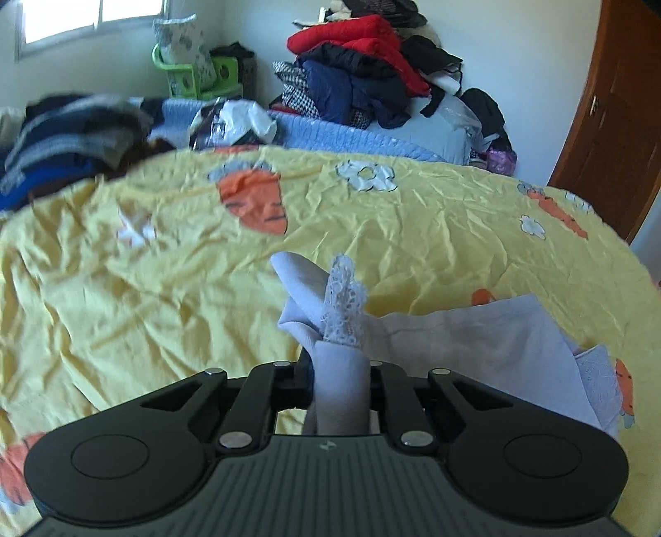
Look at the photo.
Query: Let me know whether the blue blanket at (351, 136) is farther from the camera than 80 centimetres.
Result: No
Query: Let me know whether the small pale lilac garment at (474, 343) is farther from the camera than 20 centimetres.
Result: Yes
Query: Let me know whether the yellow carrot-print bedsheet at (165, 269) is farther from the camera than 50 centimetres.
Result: No
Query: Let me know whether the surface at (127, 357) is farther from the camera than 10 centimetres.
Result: Yes
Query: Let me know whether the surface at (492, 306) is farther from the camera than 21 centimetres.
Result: Yes
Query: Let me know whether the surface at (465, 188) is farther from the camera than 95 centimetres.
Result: No
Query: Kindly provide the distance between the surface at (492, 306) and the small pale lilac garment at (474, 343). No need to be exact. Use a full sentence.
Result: The direct distance between the surface at (492, 306) and the small pale lilac garment at (474, 343) works out to 6 centimetres.
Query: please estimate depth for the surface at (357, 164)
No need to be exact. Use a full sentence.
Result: From the lens, the surface at (357, 164) is about 47 centimetres away.
